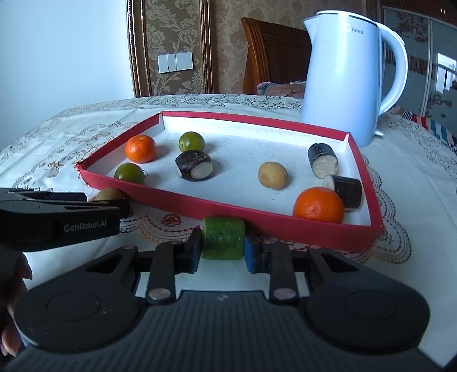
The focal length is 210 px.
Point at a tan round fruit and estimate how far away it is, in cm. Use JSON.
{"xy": [272, 173], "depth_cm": 20.2}
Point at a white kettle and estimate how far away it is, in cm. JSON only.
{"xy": [343, 89], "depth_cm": 27.8}
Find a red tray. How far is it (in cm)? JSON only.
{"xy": [243, 141], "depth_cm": 30.8}
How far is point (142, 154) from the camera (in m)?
0.259
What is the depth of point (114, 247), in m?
0.162
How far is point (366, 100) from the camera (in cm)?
27.3
